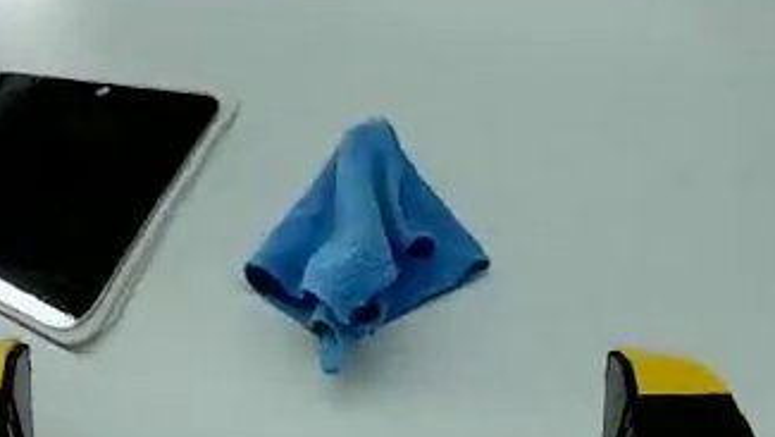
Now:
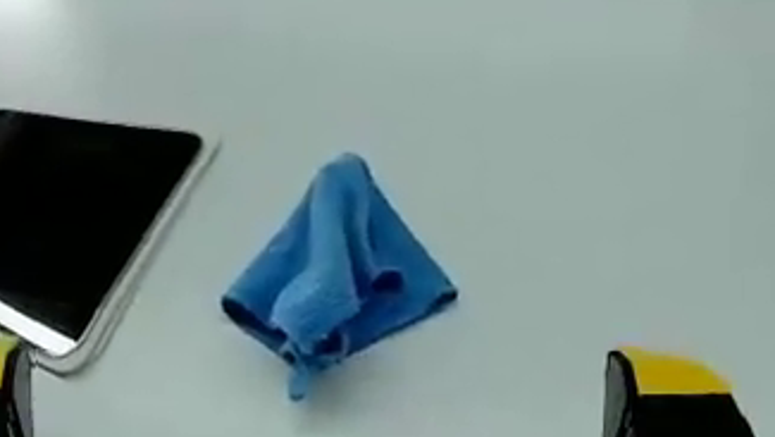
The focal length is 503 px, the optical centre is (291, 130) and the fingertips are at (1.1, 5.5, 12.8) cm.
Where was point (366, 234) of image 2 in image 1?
[398, 199]
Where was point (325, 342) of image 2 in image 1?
[363, 309]
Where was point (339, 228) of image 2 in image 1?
[370, 191]
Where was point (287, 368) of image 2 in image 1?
[316, 340]
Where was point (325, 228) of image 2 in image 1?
[355, 190]
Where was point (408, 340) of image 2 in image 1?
[441, 311]
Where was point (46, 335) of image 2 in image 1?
[49, 312]
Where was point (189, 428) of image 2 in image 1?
[209, 406]
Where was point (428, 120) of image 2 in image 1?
[450, 87]
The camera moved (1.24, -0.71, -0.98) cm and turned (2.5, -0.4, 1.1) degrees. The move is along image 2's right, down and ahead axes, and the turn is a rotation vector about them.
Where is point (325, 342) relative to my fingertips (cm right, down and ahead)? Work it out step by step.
Match in image 1: (363, 309)
Lens distortion: small
Without the rotation = (363, 309) rotated by (-2.5, 0.4, -1.1) degrees = (372, 333)
Disparity in x = 372 - 325 = 47 px
Pixels from centre = 372 - 291 = 81 px
Depth = (focal length * move right - pixels from centre * move ahead) / disparity = (503 * 1.24 - 81 * (-0.98)) / 47 = (623.72 - (-79.38)) / 47 = 703.1 / 47 = 15.0 cm
Right of the camera ~ 1.1 cm
Down from the camera ~ 6.8 cm
Offset = (right, down, depth) - fingertips = (1.1, 6.8, 15.0) - (1.1, 5.5, 12.8) = (0.0, 1.3, 2.2) cm
Between the fingers? no
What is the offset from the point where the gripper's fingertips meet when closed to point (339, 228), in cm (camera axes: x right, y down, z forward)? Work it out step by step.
Match in image 1: (370, 191)
Lens distortion: small
Without the rotation = (370, 191) rotated by (-2.5, 0.4, -1.1) degrees = (375, 212)
Disparity in x = 375 - 339 = 36 px
Pixels from centre = 375 - 291 = 84 px
Depth = (focal length * move right - pixels from centre * move ahead) / disparity = (503 * 1.24 - 84 * (-0.98)) / 36 = (623.72 - (-82.32)) / 36 = 706.04 / 36 = 19.6 cm
Right of the camera = (x - centre x) * depth / focal length = (339 - 291) * 19.6 / 503 = 1.9 cm
Down from the camera = (y - centre y) * depth / focal length = (228 - 130) * 19.6 / 503 = 3.8 cm
Offset = (right, down, depth) - fingertips = (1.9, 3.8, 19.6) - (1.1, 5.5, 12.8) = (0.8, -1.7, 6.8) cm
Between the fingers? no
